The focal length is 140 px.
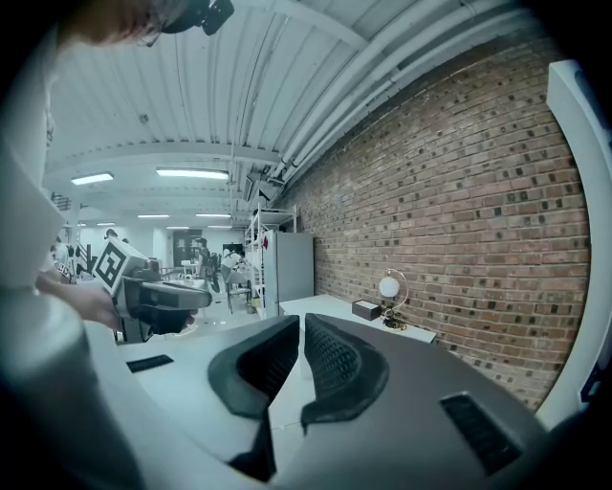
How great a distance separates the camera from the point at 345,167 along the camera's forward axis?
139.7 centimetres

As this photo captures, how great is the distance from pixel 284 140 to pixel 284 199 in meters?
1.298

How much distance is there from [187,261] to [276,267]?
3940 millimetres

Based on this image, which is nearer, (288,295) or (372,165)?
(372,165)

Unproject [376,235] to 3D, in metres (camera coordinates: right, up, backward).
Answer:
(0.582, 0.055, -1.105)

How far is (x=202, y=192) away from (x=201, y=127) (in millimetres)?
2194

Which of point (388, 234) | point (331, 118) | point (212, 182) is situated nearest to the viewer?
point (388, 234)

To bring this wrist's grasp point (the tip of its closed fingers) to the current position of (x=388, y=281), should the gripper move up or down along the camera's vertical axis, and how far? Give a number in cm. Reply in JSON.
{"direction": "down", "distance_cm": 20.3}

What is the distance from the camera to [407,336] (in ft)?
2.234

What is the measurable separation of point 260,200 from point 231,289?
1934 mm

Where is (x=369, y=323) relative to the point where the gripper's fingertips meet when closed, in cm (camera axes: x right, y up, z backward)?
(47.0, -52.8, -79.7)

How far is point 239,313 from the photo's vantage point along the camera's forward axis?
2.511m

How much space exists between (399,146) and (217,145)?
2.302 m

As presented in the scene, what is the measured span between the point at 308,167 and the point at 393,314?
217.9 cm

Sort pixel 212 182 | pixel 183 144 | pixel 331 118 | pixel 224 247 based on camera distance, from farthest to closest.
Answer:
pixel 224 247, pixel 212 182, pixel 183 144, pixel 331 118

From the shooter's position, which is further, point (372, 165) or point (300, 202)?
point (300, 202)

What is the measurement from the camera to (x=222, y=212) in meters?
4.374

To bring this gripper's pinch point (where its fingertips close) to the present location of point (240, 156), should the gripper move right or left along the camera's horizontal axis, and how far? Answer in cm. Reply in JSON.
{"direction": "left", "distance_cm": 94.9}

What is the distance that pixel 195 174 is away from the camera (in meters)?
1.787

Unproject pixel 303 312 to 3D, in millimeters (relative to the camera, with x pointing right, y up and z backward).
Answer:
(-10, -604, -1178)

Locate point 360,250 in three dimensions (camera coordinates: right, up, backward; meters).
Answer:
(0.500, -0.069, -1.259)

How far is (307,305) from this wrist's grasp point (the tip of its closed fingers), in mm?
1351

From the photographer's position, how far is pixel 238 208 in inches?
170.28

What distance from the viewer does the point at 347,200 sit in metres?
1.395

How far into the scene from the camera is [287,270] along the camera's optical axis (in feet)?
5.446

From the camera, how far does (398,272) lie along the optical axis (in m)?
0.926

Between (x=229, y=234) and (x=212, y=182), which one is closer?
(x=212, y=182)
